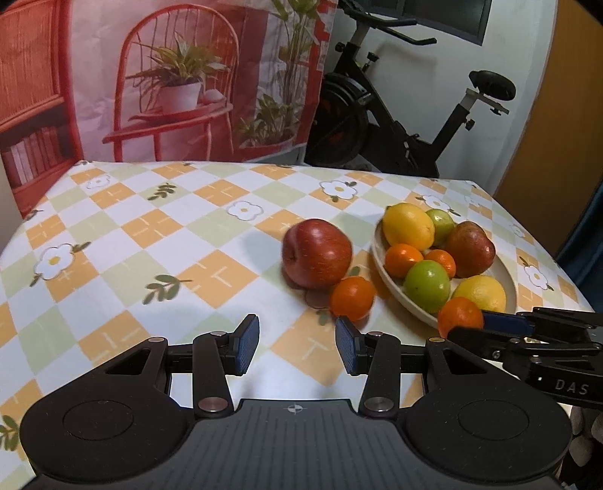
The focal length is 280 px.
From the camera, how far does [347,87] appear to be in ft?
3.729

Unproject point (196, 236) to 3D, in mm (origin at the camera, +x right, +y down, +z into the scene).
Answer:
(-106, -20, 288)

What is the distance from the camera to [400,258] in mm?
265

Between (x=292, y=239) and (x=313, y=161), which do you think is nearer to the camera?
(x=292, y=239)

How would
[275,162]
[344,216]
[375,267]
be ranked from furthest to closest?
[275,162]
[344,216]
[375,267]

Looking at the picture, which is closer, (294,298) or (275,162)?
(294,298)

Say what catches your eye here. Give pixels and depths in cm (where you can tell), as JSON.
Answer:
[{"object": "red apple", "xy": [317, 258], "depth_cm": 22.1}, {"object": "exercise bike", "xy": [396, 124], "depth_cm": 95.6}, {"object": "checkered flower-print cloth", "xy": [151, 241], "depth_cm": 27.0}, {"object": "bowl", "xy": [498, 272]}]

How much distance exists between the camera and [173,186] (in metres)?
0.358

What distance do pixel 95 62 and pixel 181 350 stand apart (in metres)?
0.710

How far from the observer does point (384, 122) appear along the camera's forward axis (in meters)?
1.138

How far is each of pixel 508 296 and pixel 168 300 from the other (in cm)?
36.4

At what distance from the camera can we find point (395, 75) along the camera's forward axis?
1.209 metres

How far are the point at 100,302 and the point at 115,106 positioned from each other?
0.595 meters

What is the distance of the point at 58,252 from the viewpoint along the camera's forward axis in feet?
0.757

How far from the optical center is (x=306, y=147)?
1.345 meters

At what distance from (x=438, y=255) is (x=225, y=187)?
0.282m

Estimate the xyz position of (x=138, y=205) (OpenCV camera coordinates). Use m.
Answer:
(-0.200, -0.064, 0.313)

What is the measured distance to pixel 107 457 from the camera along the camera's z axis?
0.118 ft
